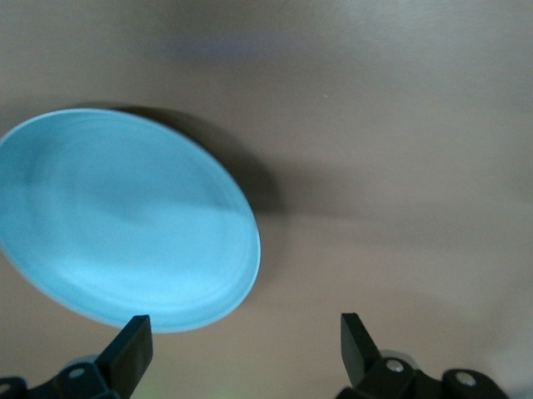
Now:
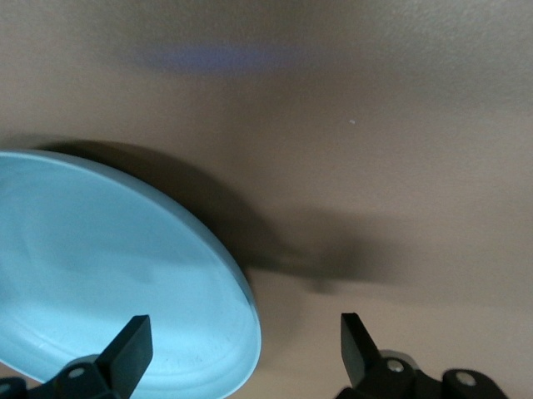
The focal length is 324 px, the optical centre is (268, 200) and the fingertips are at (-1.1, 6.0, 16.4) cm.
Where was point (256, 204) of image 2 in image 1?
[259, 157]
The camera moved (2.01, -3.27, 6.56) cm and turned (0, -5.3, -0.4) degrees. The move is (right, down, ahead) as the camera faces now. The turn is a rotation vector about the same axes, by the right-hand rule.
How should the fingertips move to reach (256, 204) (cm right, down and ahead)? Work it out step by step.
In image 1: (259, 157)
Lens distortion: small
With the camera's turn undone = (259, 157) rotated by (0, 5.3, 0.4) degrees = (289, 157)
Disparity in y = 157 - 204 = -47 px
Pixels from centre = 157 - 200 = -43 px
Depth = (focal length * move down - pixels from centre * move ahead) / disparity = (324 * (-3.27) - (-43) * 6.56) / (-47) = (-1059.48 - (-282.08)) / (-47) = -777.4 / (-47) = 16.5 cm
Right of the camera = (x - centre x) * depth / focal length = (256 - 268) * 16.5 / 324 = -0.6 cm
Down from the camera = (y - centre y) * depth / focal length = (204 - 200) * 16.5 / 324 = 0.2 cm
From the fingertips = (right, down, depth) - fingertips = (-0.6, 0.2, 16.5) - (-1.1, 6.0, 16.4) = (0.5, -5.8, 0.1) cm
Would closing now pinch that exact spot? no
